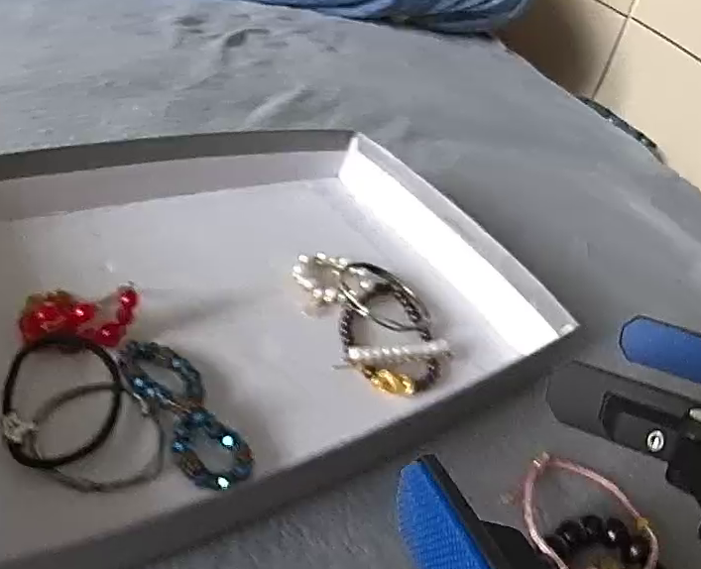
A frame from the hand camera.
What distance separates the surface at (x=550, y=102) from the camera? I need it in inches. Estimated at 34.6 in.
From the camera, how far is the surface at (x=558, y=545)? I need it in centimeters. The surface at (x=558, y=545) sits about 22.4 cm away.
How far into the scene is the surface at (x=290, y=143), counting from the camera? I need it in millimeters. That's 361 mm.
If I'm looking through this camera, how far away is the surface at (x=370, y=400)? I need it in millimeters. Approximately 256 mm.
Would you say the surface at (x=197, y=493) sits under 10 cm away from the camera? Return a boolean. False
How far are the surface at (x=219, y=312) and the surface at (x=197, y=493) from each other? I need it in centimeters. Roughly 9.5 cm in a straight line.
